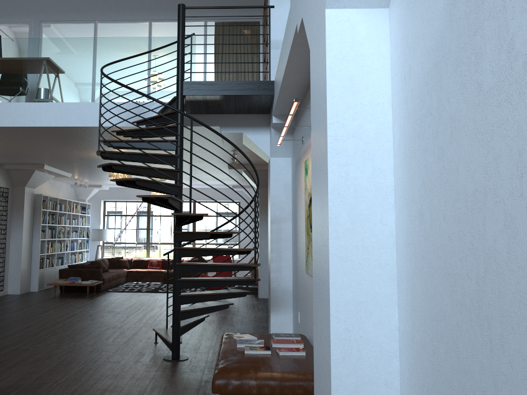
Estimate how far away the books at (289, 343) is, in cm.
505.3
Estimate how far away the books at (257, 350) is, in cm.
476.5
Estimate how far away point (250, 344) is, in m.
5.01
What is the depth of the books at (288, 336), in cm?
536.9
